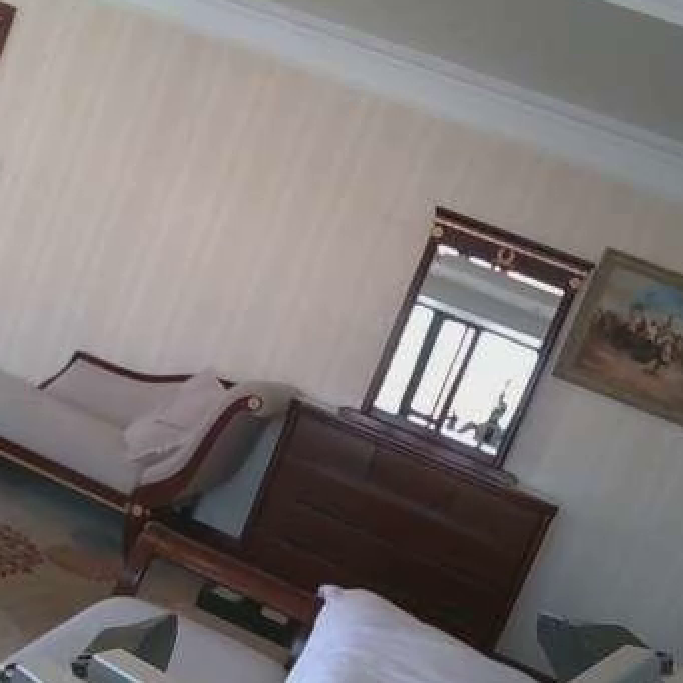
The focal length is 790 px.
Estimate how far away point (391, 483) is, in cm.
325.6
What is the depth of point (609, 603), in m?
3.601
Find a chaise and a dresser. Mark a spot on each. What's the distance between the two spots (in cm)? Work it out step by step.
Chaise: pixel (141, 443), depth ≈ 337.8 cm
Dresser: pixel (359, 507), depth ≈ 328.5 cm
Offset across the image ≈ 96.4 cm
Depth offset = 337.8 − 328.5 = 9.3 cm
Distance = √(offset across the image² + depth offset²) = √(96.4² + 9.3²) = 96.8 cm
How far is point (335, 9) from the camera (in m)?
3.408
